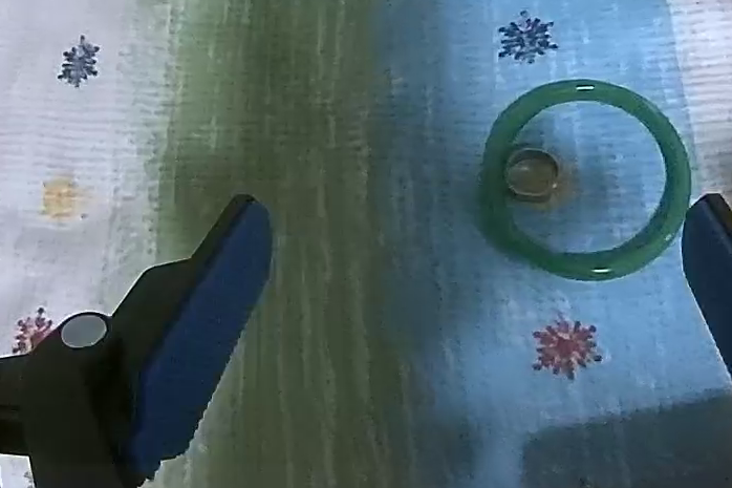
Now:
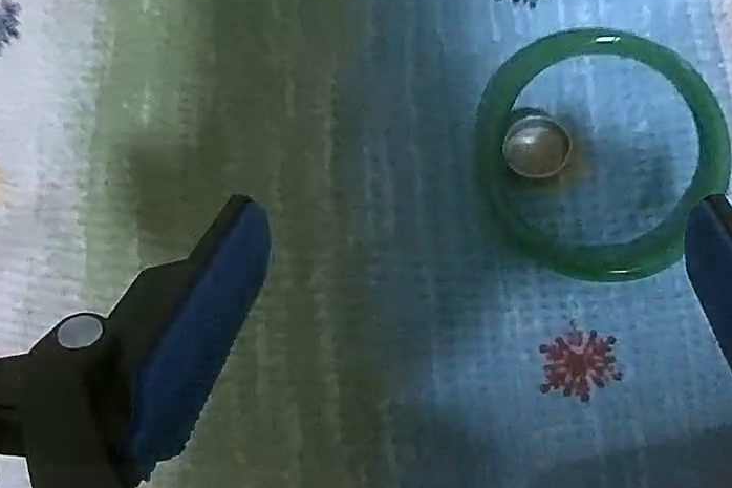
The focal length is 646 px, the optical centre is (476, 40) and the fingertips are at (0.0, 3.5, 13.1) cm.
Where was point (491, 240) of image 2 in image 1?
[493, 245]
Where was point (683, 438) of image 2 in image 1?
[652, 413]
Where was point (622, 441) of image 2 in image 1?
[601, 414]
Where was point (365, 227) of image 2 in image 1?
[392, 232]
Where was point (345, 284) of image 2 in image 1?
[376, 276]
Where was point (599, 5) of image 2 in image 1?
[584, 61]
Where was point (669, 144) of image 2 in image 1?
[640, 172]
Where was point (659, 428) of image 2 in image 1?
[632, 404]
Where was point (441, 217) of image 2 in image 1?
[452, 227]
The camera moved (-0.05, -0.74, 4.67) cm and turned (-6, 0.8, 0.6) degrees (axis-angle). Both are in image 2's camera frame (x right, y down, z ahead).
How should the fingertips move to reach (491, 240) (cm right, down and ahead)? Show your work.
Match in image 1: (493, 245)
Lens distortion: small
Without the rotation = (493, 245) rotated by (6, -0.8, -0.6) degrees = (485, 172)
Parallax in y = 172 − 240 = -68 px
Pixels from centre = 172 − 40 = 132 px
Depth = (focal length × move down − pixels from centre × move ahead) ÷ parallax = (646 × (-0.74) − 132 × 4.67) ÷ (-68) = (-478.04 − 616.44) ÷ (-68) = -1094.48 ÷ (-68) = 16.1 cm
Right of the camera ≈ 0.4 cm
Down from the camera ≈ 5.1 cm
Offset = (right, down, depth) − fingertips = (0.4, 5.1, 16.1) − (0.0, 3.5, 13.1) = (0.4, 1.6, 3.0) cm
If I closed now, would that point be between the fingertips? no
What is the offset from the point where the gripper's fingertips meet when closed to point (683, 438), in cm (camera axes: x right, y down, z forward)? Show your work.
Match in image 1: (652, 413)
Lens distortion: too large to triangulate
Depth by eye ≈ 14.5 cm
Right of the camera ≈ 5.6 cm
Down from the camera ≈ 10.8 cm
Offset = (right, down, depth) − fingertips = (5.6, 10.8, 14.5) − (0.0, 3.5, 13.1) = (5.6, 7.3, 1.4) cm
If I closed now, would that point be between the fingertips? no
